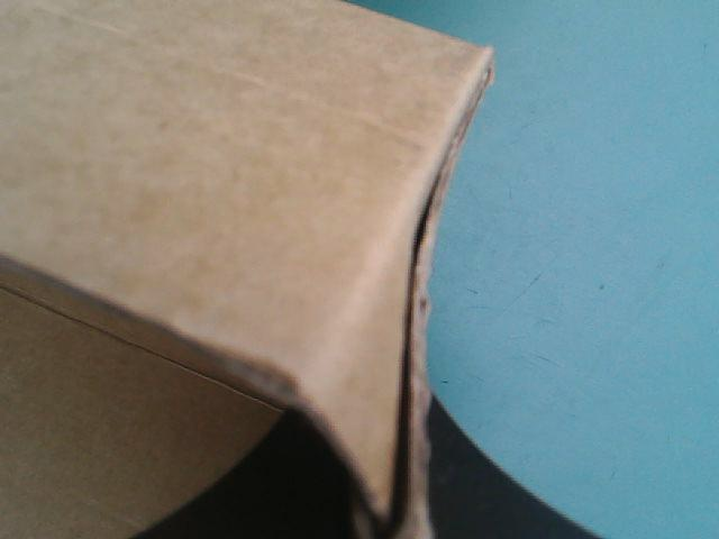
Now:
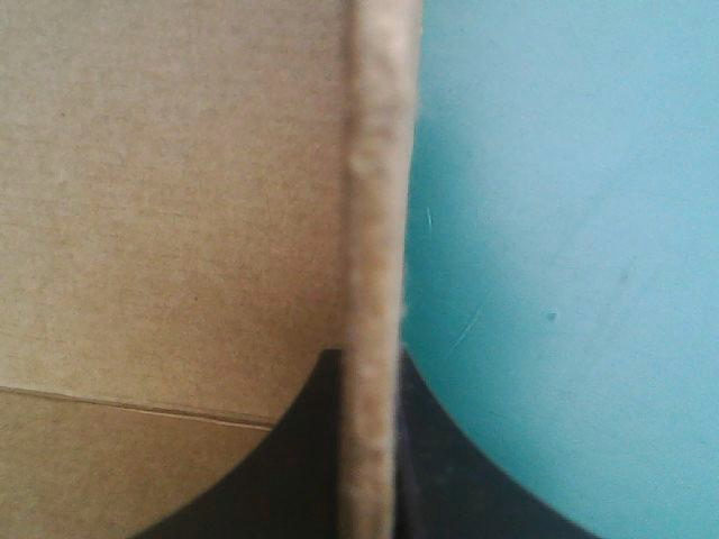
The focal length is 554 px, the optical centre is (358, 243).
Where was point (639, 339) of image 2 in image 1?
[666, 310]
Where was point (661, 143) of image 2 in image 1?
[700, 160]
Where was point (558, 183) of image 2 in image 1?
[618, 176]
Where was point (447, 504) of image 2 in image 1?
on the gripper
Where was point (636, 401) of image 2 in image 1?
[657, 360]
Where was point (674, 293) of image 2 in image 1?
[697, 278]
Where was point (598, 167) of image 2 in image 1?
[651, 169]
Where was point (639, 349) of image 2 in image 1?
[665, 318]
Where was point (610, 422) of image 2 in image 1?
[634, 375]
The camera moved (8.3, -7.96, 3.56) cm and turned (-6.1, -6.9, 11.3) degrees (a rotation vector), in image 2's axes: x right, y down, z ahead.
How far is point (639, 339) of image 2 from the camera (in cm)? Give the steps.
Match in image 1: (666, 310)
Lens distortion: small
Corrected for the turn = (666, 310) rotated by (6.1, 6.9, -11.3) degrees = (761, 181)
Shift in y = 181 - 339 = -158 px
Pixels from centre = 181 - 243 = -62 px
Depth = (focal length * move down - pixels from centre * move ahead) / shift = (554 * (-7.96) - (-62) * 3.56) / (-158) = (-4409.84 - (-220.72)) / (-158) = -4189.12 / (-158) = 26.5 cm
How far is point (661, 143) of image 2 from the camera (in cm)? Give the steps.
Match in image 1: (700, 160)
Lens distortion: small
Corrected for the turn = (700, 160) rotated by (6.1, 6.9, -11.3) degrees = (779, 7)
Shift in y = 7 - 143 = -136 px
Pixels from centre = 7 - 243 = -236 px
Depth = (focal length * move down - pixels from centre * move ahead) / shift = (554 * (-7.96) - (-236) * 3.56) / (-136) = (-4409.84 - (-840.16)) / (-136) = -3569.68 / (-136) = 26.2 cm
